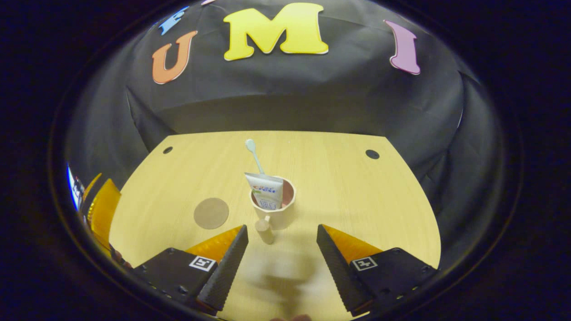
Input: How far does the spot at <210, 73> lie from the point of view of this shot? Round it.
Output: 41 centimeters.
Input: I'd like to know which is nearer the camera: the beige cup near <279, 213> or the round brown coaster near <211, 213>.
Output: The beige cup.
Input: Range to the wooden desktop near <356, 197>? Round it.
Output: 31 centimeters.
Input: distance the wooden desktop near <356, 197> and the round brown coaster near <211, 213>
Round it.
Output: 33 centimeters.
Input: how much behind the spot at <332, 281> is the spot at <340, 205>
Round it.
Output: 14 centimeters.
Input: Would you say the stubby handle near <265, 230> lies more than 7 centimeters from where the camera is? (Y/N)
Output: Y.
Input: I need the actual distance from the stubby handle near <265, 230> to the spot at <210, 73>, not the on-screen one. Round it.
Output: 57 centimeters.
